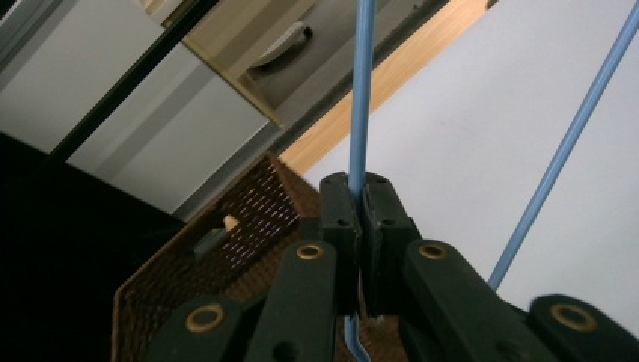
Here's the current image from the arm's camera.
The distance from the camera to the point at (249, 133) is 1.46 m.
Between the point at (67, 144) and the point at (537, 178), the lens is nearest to the point at (537, 178).
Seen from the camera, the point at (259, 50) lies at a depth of 1.33 m.
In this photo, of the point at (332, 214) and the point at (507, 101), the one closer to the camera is the point at (332, 214).
